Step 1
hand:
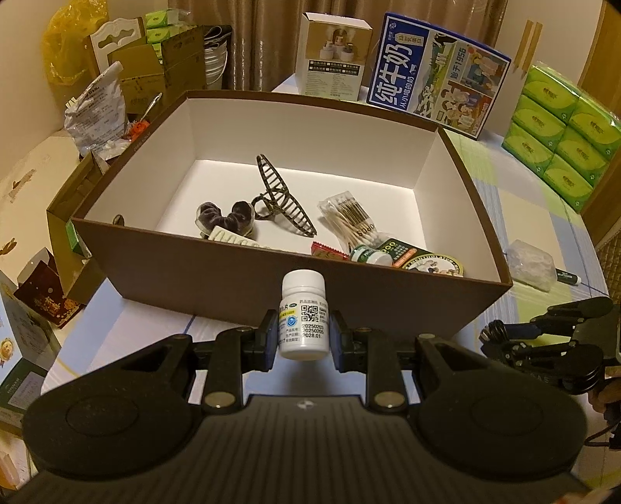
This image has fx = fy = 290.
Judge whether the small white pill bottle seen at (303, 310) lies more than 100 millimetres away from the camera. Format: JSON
{"estimate": true}
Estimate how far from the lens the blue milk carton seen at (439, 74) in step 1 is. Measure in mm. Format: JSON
{"estimate_mm": 489}
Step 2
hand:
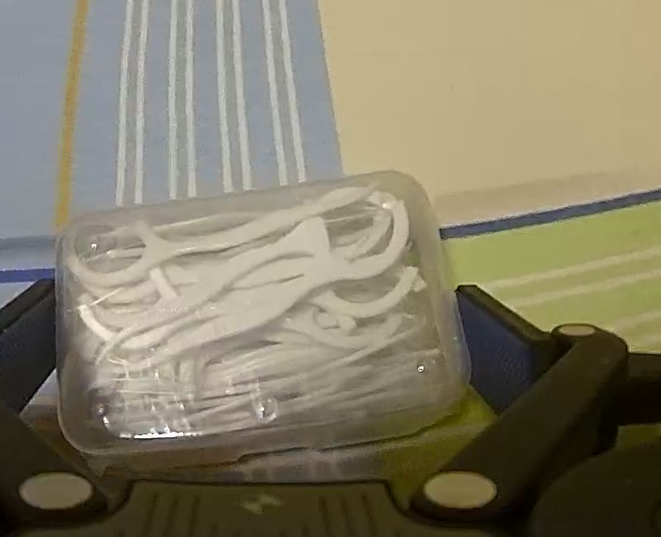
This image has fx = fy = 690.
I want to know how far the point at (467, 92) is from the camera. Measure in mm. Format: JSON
{"estimate_mm": 193}
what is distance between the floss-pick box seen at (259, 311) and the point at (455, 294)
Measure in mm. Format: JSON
{"estimate_mm": 42}
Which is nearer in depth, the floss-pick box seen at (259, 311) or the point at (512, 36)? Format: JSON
{"estimate": "floss-pick box seen at (259, 311)"}
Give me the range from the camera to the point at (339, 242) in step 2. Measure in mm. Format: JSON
{"estimate_mm": 144}
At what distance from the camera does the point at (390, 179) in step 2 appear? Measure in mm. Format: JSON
{"estimate_mm": 150}
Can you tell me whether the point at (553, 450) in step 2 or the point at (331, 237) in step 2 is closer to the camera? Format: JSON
{"estimate": "point at (553, 450) in step 2"}
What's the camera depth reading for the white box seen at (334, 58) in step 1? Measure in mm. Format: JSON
{"estimate_mm": 511}
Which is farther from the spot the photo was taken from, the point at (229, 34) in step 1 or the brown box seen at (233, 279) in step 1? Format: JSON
{"estimate": "point at (229, 34) in step 1"}
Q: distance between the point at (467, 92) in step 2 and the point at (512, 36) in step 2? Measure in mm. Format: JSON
{"estimate_mm": 28}
